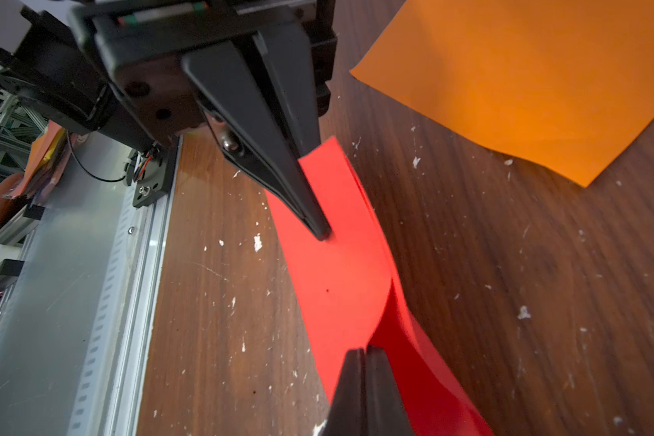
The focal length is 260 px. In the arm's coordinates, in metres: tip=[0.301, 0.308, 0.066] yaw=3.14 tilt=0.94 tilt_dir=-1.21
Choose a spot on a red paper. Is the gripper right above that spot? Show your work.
Red paper: at (356, 314)
Spot straight below the gripper: (398, 354)
Offset right in the image: about 0.000 m
Offset up in the image: about 0.016 m
Image right, in the arm's axes = (cos(yaw), sin(yaw)) = (cos(3.14), sin(3.14)) = (-1.000, 0.002)
Image up, in the arm's axes = (-sin(yaw), cos(yaw)) = (-0.002, -1.000)
Move = offset right * image right + offset up * image up = 0.000 * (-1.000, 0.002) + 0.016 * (-0.002, -1.000) = (0.000, -0.016) m
Goal = tip + move = (0.301, 0.308) + (0.000, -0.016) = (0.301, 0.292) m
Distance to move = sqrt(0.000^2 + (-0.016)^2) = 0.016 m
Lined up (within 0.02 m)? 0.016 < 0.02, so yes
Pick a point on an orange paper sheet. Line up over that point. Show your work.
Orange paper sheet: at (547, 69)
Spot straight below the gripper: (398, 354)
Offset right in the image: about 0.097 m
Offset up in the image: about 0.140 m
Image right, in the arm's axes = (cos(yaw), sin(yaw)) = (cos(3.14), sin(3.14)) = (-1.000, 0.002)
Image up, in the arm's axes = (-sin(yaw), cos(yaw)) = (-0.002, -1.000)
Move = offset right * image right + offset up * image up = 0.097 * (-1.000, 0.002) + 0.140 * (-0.002, -1.000) = (-0.097, -0.140) m
Goal = tip + move = (0.301, 0.308) + (-0.097, -0.140) = (0.204, 0.168) m
Distance to move = sqrt((-0.097)^2 + (-0.140)^2) = 0.170 m
Lined up before the move (within 0.02 m)? 0.170 >= 0.02, so no
